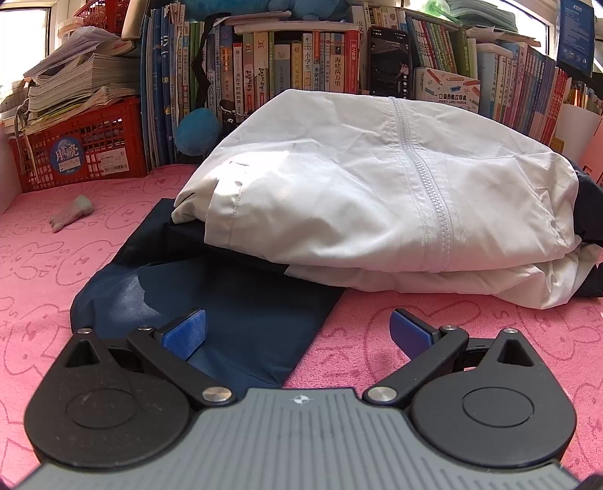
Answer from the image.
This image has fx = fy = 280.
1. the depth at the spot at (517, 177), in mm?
187 mm.
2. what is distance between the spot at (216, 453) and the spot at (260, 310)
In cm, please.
Somewhere around 12.5 cm.
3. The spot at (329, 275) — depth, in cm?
It's roughly 17.5 cm from the lens.
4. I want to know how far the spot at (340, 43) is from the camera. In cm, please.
Estimated at 36.1 cm.
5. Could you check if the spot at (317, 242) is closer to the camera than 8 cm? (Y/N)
N
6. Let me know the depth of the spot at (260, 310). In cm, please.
Somewhere near 16.5 cm.
